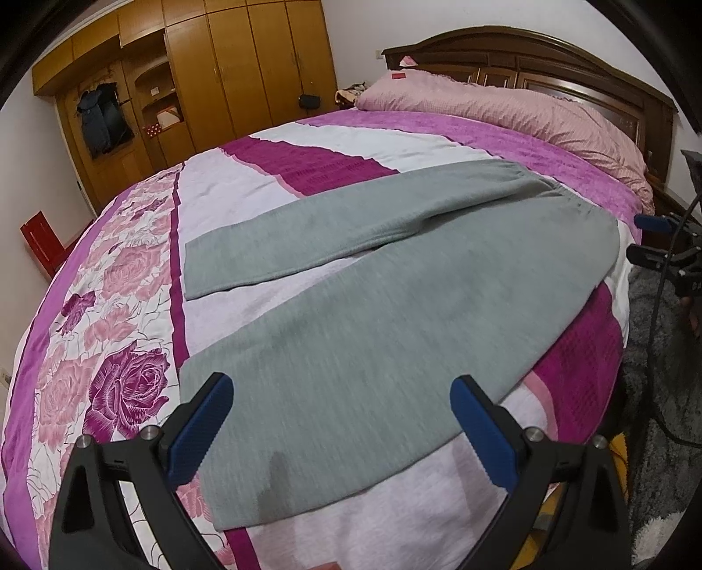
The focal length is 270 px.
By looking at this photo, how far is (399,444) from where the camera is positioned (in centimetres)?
13.3

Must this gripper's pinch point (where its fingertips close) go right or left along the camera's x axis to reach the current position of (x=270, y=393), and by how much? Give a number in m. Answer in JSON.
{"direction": "left", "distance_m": 0.046}

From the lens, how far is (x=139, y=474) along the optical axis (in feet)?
0.14

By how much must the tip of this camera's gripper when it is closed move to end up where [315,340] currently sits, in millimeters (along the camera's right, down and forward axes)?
(-17, -5, 63)

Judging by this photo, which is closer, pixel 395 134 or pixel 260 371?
pixel 260 371

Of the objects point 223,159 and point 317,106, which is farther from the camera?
point 317,106

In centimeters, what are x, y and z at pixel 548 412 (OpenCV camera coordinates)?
(13.5, 7.3, 12.3)

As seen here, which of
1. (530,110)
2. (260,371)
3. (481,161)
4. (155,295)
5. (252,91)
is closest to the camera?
(260,371)

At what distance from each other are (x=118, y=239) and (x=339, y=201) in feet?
1.59

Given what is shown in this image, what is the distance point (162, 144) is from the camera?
6.203 ft

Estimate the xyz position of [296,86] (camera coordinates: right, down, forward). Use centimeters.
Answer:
(-43.7, -219.9, 209.4)

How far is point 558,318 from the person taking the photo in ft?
0.53

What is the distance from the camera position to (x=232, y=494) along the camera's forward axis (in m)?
0.12

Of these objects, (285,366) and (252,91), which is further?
(252,91)

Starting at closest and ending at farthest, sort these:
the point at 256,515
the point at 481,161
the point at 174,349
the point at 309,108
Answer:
the point at 256,515
the point at 174,349
the point at 481,161
the point at 309,108

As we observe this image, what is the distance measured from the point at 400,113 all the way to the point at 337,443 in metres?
1.36

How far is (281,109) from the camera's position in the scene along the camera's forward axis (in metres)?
2.19

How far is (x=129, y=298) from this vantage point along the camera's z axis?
27.2 centimetres

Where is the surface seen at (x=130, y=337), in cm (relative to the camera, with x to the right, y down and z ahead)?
(-22.1, 4.0, 22.1)

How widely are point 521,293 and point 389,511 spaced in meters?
0.19

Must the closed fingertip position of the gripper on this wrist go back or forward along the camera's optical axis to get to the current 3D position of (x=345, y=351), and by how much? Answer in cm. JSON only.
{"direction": "forward", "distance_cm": 5.4}

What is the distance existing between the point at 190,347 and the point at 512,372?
0.25 meters

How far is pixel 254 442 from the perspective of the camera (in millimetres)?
143

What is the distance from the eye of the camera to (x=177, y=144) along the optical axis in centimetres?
195.0

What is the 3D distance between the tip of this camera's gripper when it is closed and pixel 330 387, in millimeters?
42

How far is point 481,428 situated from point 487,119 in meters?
1.16

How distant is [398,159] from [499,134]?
52.9 centimetres
